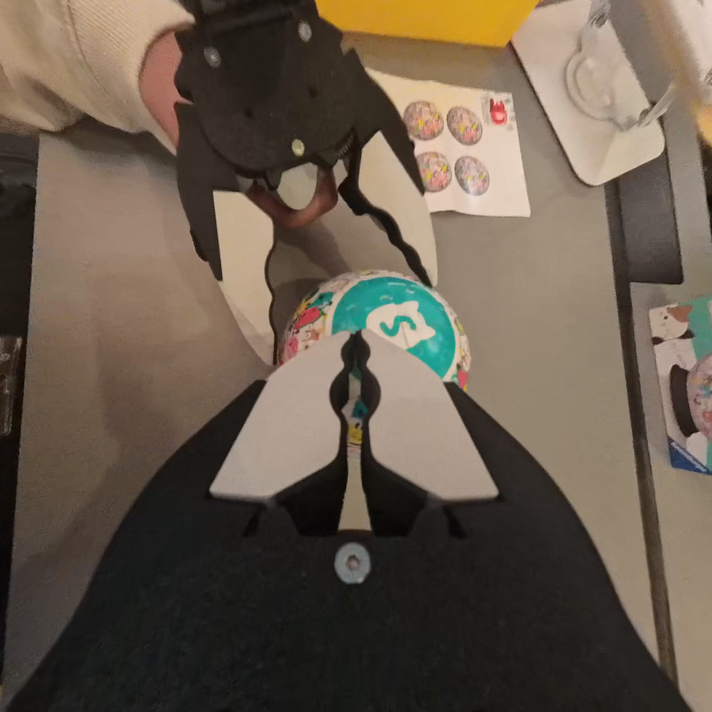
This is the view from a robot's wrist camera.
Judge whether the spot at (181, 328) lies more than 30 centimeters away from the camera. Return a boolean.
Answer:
false
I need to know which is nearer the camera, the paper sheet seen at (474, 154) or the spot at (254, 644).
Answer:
the spot at (254, 644)
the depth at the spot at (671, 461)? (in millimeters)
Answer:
356 millimeters
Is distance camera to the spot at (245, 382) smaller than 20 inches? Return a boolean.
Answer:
true
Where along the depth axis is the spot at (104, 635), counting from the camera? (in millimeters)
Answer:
44 millimeters
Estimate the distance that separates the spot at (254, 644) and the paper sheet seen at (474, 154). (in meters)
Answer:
0.419 meters
